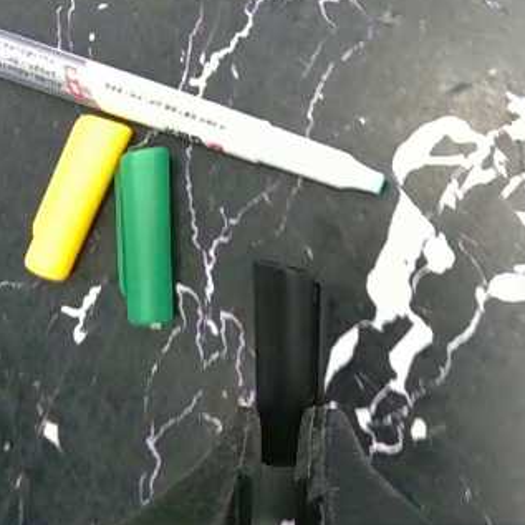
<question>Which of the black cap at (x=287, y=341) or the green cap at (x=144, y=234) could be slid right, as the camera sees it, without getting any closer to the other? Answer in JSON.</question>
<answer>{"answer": "the black cap"}</answer>
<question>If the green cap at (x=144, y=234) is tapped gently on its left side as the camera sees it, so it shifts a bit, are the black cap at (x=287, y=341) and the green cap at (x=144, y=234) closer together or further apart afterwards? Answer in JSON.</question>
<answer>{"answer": "closer together"}</answer>
